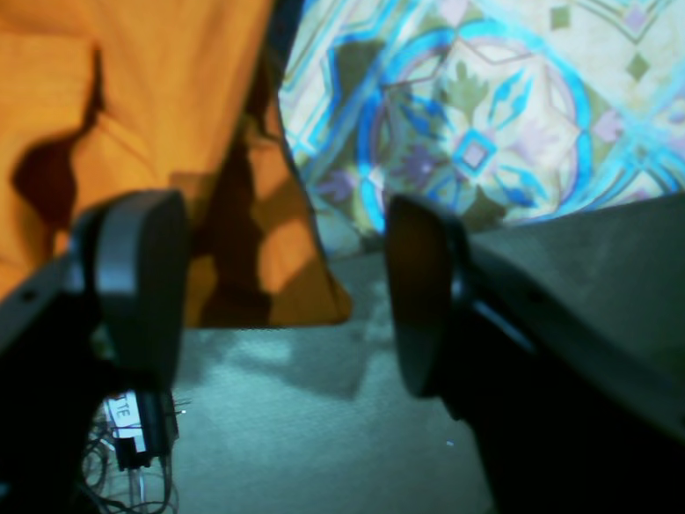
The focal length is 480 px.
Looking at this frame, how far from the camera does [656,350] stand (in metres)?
1.14

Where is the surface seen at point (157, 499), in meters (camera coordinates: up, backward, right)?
(-0.539, -1.022, -0.411)

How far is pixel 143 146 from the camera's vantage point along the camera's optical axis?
0.12 metres

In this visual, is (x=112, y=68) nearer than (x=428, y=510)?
Yes

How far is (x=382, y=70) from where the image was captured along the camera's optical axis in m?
0.17

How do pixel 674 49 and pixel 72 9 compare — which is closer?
pixel 72 9

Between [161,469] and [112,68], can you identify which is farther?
[161,469]

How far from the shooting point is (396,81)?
0.555 feet

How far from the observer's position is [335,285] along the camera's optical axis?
0.556 feet

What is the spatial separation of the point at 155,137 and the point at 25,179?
0.142 ft

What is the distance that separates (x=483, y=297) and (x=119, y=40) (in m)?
0.11

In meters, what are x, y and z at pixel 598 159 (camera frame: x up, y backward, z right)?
(0.035, -0.186, 0.090)

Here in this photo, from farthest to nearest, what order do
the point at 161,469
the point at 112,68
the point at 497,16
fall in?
the point at 161,469 → the point at 497,16 → the point at 112,68

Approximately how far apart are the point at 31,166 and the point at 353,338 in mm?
971

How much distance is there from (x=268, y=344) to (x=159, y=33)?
96.3 centimetres

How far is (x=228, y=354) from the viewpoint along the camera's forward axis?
1018mm

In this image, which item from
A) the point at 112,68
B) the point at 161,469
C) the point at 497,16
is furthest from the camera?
the point at 161,469

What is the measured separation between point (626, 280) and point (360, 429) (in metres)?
0.65

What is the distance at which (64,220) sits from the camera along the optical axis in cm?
12.7

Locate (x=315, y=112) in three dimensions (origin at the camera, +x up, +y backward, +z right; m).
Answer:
(0.049, -0.165, -0.010)

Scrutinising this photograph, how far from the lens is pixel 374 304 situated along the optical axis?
1064 mm

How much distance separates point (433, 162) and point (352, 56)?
4.6cm

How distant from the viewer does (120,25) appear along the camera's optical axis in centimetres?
11.3
